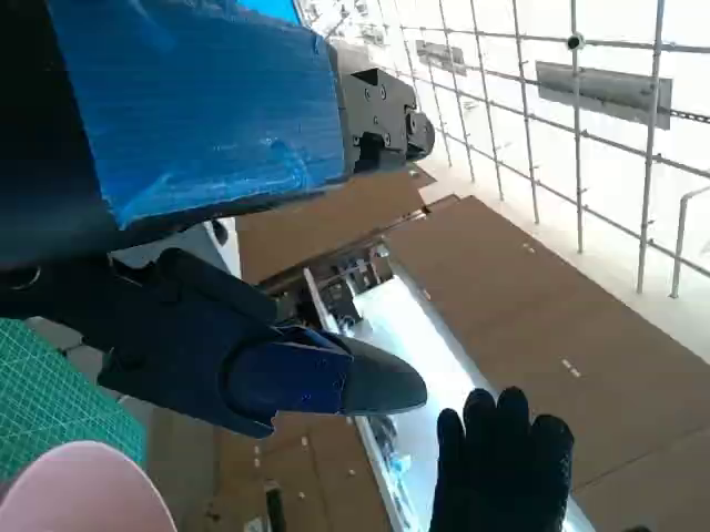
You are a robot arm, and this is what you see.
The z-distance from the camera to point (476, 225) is 3.45 metres.
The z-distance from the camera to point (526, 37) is 3.03 metres.
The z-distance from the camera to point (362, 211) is 4.49 metres.
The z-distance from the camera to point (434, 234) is 3.56 metres.
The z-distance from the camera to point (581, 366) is 2.12 metres.
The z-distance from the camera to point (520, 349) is 2.33 metres.
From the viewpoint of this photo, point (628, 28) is 2.39 metres away.
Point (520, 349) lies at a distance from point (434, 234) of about 1.44 metres.
